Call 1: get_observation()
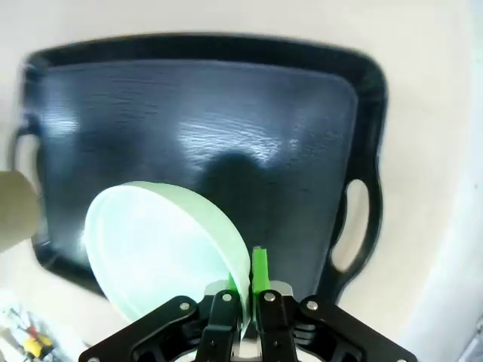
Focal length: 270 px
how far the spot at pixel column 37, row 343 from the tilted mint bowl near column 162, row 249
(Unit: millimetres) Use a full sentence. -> The Euclidean distance from the spot at pixel column 37, row 343 to the tilted mint bowl near column 162, row 249 measures 869 millimetres.
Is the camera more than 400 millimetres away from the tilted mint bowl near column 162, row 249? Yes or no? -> No
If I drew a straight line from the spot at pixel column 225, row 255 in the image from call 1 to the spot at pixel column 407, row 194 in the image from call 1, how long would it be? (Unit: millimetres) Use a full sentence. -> The spot at pixel column 225, row 255 in the image from call 1 and the spot at pixel column 407, row 194 in the image from call 1 sit about 196 millimetres from each other.
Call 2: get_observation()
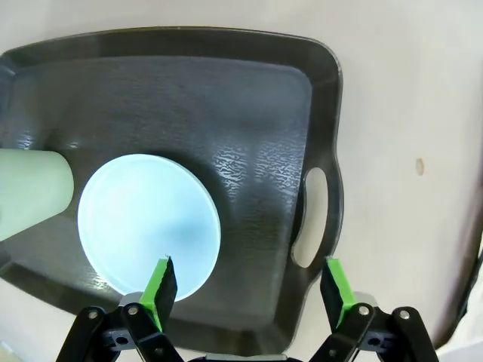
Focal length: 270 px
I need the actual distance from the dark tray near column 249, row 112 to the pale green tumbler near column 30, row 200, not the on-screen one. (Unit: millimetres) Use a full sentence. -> Between the dark tray near column 249, row 112 and the pale green tumbler near column 30, row 200, the distance is 198 millimetres.
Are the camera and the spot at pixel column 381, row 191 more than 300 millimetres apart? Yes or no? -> No
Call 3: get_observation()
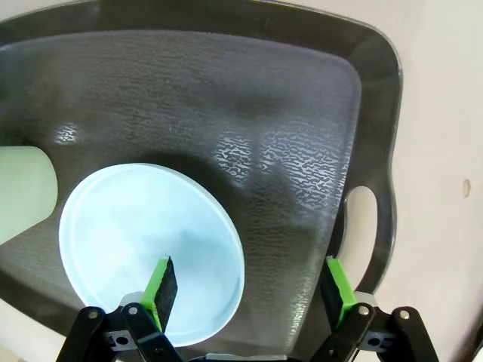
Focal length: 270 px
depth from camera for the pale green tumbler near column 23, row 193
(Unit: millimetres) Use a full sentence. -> The camera's distance to the pale green tumbler near column 23, row 193 comes out to 147 millimetres.
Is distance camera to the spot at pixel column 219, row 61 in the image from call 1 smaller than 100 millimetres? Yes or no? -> No
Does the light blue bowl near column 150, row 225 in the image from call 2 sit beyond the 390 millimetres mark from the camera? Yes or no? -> No
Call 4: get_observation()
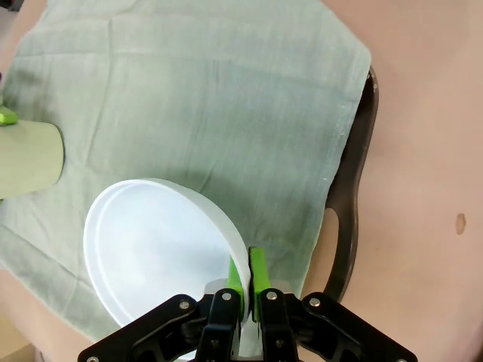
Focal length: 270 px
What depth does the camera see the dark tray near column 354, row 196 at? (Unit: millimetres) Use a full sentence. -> The camera is separated from the dark tray near column 354, row 196 by 153 millimetres.
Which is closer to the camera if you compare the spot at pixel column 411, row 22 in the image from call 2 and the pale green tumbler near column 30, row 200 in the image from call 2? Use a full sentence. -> Checking the spot at pixel column 411, row 22 in the image from call 2 against the pale green tumbler near column 30, row 200 in the image from call 2, the one with less depth is the pale green tumbler near column 30, row 200 in the image from call 2.
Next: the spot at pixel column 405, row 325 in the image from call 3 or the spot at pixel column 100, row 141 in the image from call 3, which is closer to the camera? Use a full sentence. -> Between the spot at pixel column 405, row 325 in the image from call 3 and the spot at pixel column 100, row 141 in the image from call 3, the one closer to the camera is the spot at pixel column 405, row 325 in the image from call 3.
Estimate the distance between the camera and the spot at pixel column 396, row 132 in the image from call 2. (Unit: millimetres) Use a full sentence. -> The distance from the camera to the spot at pixel column 396, row 132 in the image from call 2 is 223 millimetres.
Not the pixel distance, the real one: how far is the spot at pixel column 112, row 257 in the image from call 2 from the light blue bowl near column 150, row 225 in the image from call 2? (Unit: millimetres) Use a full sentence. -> From the spot at pixel column 112, row 257 in the image from call 2 to the light blue bowl near column 150, row 225 in the image from call 2 it is 45 millimetres.
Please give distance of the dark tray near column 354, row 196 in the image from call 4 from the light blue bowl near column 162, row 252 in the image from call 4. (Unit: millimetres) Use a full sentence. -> distance from the dark tray near column 354, row 196 in the image from call 4 to the light blue bowl near column 162, row 252 in the image from call 4 is roughly 125 millimetres
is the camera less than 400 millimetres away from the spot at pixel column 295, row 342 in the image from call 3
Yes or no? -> Yes
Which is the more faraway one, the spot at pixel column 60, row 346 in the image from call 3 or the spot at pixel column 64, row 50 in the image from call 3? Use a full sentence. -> Of the spot at pixel column 60, row 346 in the image from call 3 and the spot at pixel column 64, row 50 in the image from call 3, the one with the larger depth is the spot at pixel column 60, row 346 in the image from call 3.
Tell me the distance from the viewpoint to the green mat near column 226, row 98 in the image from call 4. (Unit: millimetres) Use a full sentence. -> Relative to the camera, the green mat near column 226, row 98 in the image from call 4 sits at a depth of 191 millimetres.
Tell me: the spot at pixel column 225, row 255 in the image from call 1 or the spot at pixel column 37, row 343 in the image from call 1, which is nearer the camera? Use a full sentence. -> Between the spot at pixel column 225, row 255 in the image from call 1 and the spot at pixel column 37, row 343 in the image from call 1, the one more in the foreground is the spot at pixel column 225, row 255 in the image from call 1.
